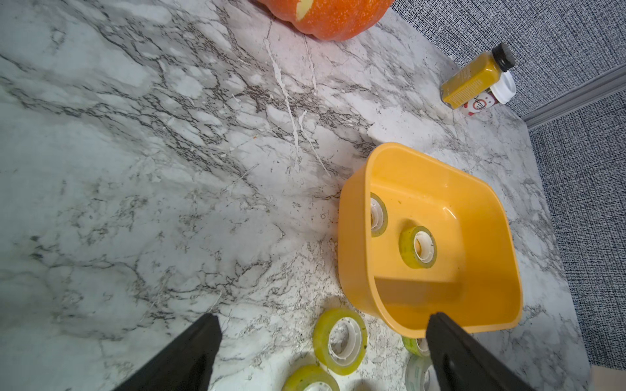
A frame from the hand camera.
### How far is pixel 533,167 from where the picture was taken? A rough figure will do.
56 centimeters

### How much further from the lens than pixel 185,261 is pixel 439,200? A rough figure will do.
15 centimeters

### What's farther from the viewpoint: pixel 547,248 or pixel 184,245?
pixel 547,248

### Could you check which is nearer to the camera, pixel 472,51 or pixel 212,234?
pixel 212,234

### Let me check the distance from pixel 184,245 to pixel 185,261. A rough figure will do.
1 centimeter

